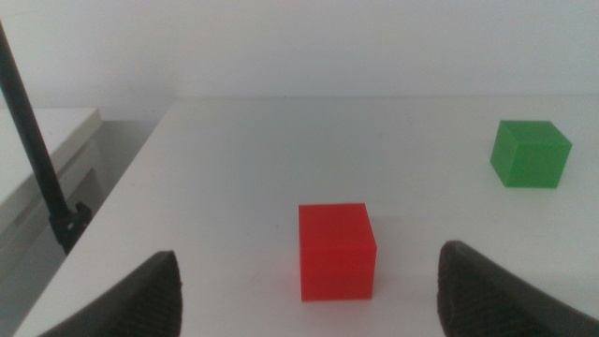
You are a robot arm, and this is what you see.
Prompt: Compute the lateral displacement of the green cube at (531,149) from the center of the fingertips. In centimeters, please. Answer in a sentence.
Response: With respect to the gripper tips, the lateral displacement of the green cube at (531,149) is 22.0 centimeters to the right.

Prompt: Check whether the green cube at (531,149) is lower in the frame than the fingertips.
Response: No.

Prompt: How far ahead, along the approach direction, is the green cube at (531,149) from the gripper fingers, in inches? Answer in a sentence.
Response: Only counting the approach direction, the green cube at (531,149) is forward of the fingertip plane by 11.4 inches.

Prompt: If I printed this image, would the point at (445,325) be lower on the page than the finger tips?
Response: Yes.

